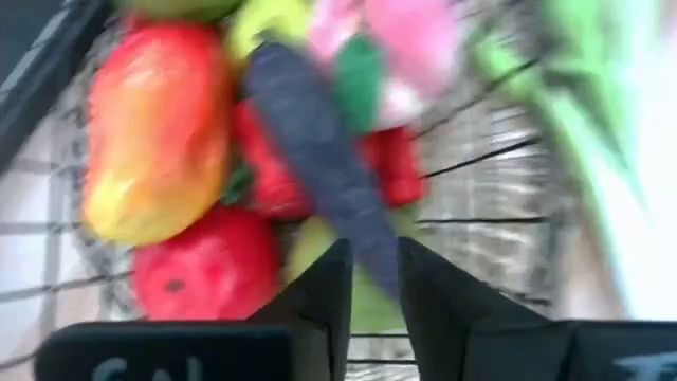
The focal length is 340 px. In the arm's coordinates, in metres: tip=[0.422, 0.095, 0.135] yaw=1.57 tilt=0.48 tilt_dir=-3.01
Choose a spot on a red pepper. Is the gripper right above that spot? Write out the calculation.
Red pepper: at (205, 278)
Where the gripper would land: (370, 244)
Offset right in the picture ≈ -0.076 m
Offset up in the picture ≈ -0.013 m
Picture right, in the arm's axes = (cos(yaw), sin(yaw)) = (cos(1.57), sin(1.57)) = (0.001, 1.000)
Picture up, in the arm's axes = (-sin(yaw), cos(yaw)) = (-1.000, 0.001)
Move = offset right × picture right + offset up × picture up = -0.076 × (0.001, 1.000) + (-0.013) × (-1.000, 0.001) = (0.013, -0.076) m
Goal = tip + move = (0.422, 0.095) + (0.013, -0.076) = (0.435, 0.019) m
Length of the move = √(0.013² + (-0.076)²) = 0.077 m
Lined up (within 0.02 m)? 0.077 ≥ 0.02, so no
